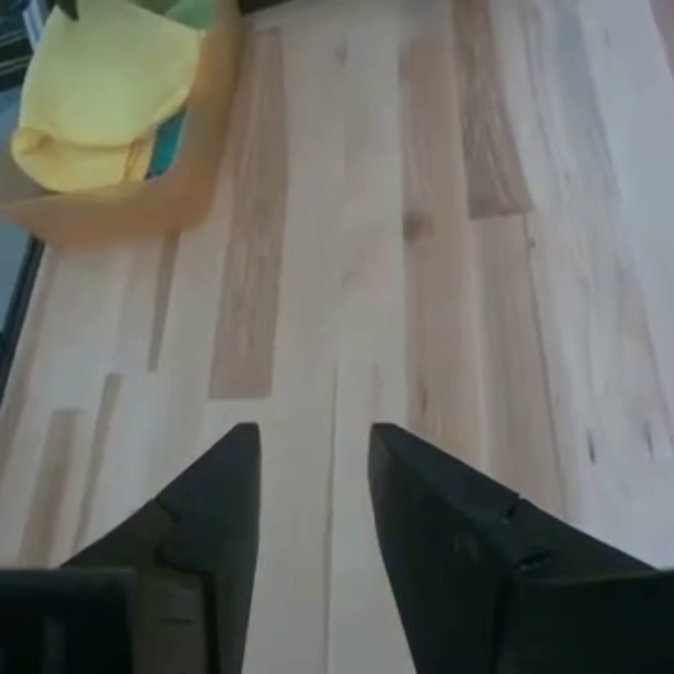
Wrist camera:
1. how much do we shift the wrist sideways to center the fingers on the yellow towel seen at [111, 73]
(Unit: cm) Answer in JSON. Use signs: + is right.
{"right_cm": -12.5}
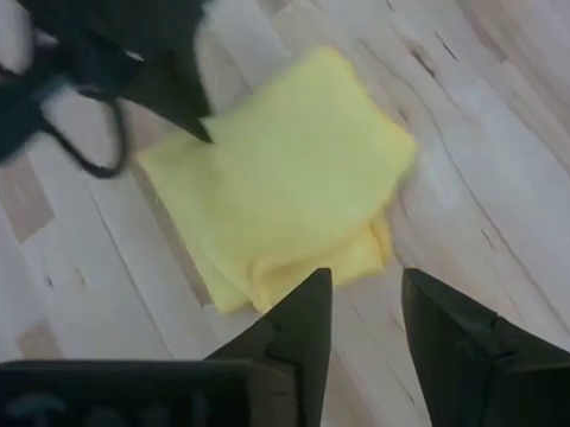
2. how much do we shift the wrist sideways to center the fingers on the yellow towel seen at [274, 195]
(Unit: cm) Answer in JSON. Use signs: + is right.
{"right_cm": -5.2}
